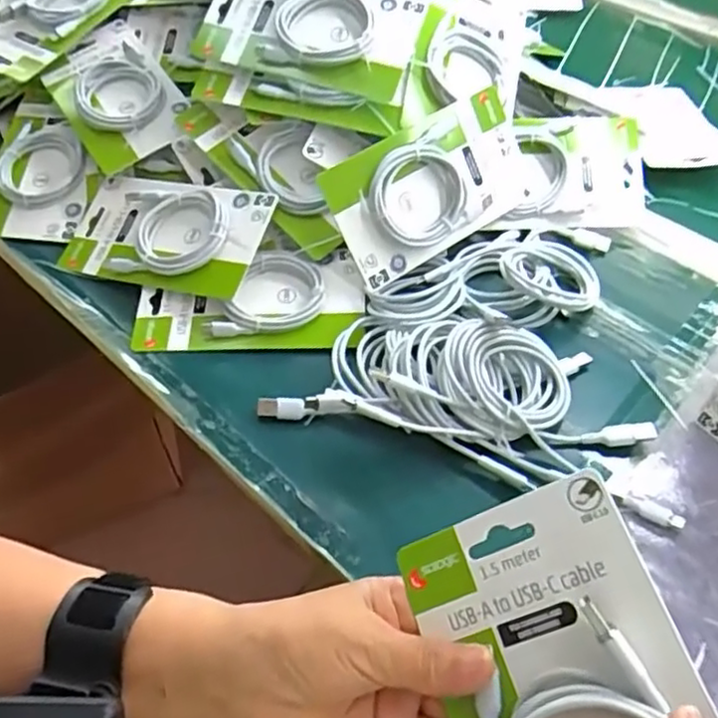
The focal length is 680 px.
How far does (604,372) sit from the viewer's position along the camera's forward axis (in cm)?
50.7

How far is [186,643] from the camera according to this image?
0.945 ft

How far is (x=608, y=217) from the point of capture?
604mm

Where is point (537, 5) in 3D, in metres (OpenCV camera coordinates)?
(0.243, -0.481, 0.928)

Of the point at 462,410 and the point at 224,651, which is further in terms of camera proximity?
the point at 462,410

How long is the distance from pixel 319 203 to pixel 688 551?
0.37m

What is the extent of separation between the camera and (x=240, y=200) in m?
0.56

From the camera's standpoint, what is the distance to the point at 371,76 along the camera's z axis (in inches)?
21.83

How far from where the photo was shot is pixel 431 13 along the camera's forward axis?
22.55 inches

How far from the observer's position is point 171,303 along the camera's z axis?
21.31 inches

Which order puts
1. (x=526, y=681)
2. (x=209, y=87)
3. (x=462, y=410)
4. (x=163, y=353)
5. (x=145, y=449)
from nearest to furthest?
1. (x=526, y=681)
2. (x=462, y=410)
3. (x=163, y=353)
4. (x=209, y=87)
5. (x=145, y=449)

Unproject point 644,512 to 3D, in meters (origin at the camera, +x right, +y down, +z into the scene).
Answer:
(0.178, 0.096, 0.424)

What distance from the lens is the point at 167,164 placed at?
60.9cm

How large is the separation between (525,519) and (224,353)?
29.2 centimetres

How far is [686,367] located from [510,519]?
11.34 inches

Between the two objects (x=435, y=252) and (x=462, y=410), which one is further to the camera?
(x=435, y=252)

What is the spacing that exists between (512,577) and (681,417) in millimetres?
258

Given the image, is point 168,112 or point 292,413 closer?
point 292,413

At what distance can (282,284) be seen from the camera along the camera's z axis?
55.4 cm

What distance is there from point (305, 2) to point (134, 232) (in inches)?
9.39

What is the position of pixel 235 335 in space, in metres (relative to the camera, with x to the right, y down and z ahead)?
(-0.095, -0.018, 0.521)

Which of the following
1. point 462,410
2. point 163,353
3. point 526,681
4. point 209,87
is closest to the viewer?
point 526,681

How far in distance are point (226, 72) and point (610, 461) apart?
438 millimetres
